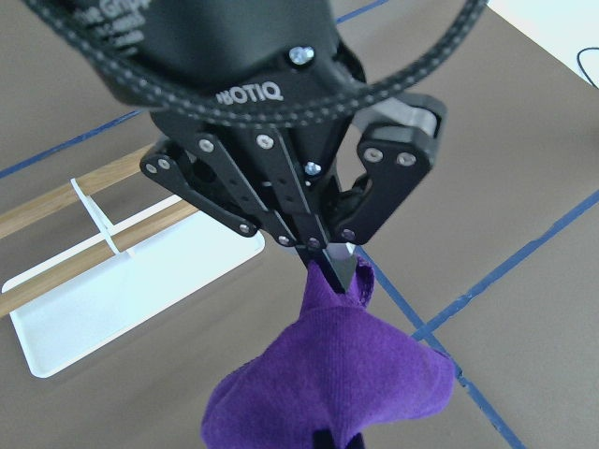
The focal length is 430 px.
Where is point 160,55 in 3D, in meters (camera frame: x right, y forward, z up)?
(-0.033, 0.101, 0.039)

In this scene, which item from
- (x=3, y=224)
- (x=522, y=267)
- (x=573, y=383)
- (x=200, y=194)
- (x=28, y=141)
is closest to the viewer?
(x=200, y=194)

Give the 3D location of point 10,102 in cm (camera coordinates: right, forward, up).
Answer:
(-36.6, 54.5, 15.3)

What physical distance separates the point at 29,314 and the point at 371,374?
39.5 centimetres

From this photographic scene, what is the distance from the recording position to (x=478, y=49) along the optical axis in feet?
1.973

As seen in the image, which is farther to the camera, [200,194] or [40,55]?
[40,55]

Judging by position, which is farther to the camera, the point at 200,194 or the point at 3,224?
the point at 3,224

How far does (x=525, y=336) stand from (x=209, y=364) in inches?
11.92

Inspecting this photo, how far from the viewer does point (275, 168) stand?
135mm

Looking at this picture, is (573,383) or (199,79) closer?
(199,79)

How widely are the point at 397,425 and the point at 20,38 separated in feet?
2.223

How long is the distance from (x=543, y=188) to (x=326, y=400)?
45.5 cm

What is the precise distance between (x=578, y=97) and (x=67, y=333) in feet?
2.171

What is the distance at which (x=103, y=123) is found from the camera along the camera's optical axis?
529mm

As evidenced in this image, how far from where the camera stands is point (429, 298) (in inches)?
17.04

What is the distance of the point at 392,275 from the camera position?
44.4 centimetres

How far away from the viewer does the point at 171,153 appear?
15.2 cm

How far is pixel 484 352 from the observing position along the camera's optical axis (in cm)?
40.9

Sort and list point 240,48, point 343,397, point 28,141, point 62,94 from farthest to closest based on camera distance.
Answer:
point 62,94
point 28,141
point 343,397
point 240,48

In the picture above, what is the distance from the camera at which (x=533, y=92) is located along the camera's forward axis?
1.857ft

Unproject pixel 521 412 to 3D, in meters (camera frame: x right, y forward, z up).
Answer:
(0.197, 0.385, -0.169)

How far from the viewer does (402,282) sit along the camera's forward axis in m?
0.440

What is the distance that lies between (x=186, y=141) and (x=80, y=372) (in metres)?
0.349
